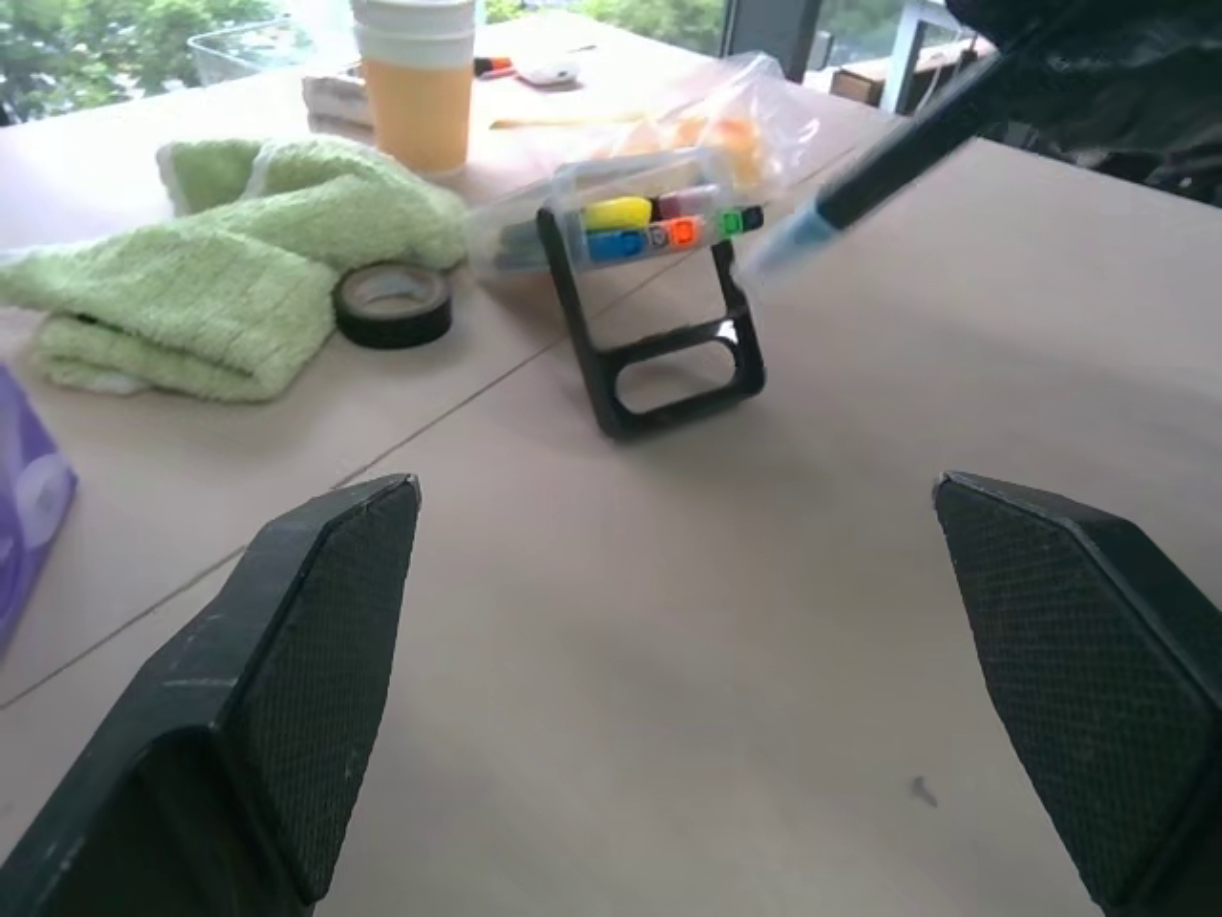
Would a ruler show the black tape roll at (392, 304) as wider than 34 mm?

yes

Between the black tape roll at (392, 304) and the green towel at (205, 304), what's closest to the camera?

green towel

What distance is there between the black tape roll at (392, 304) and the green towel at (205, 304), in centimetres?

7.6

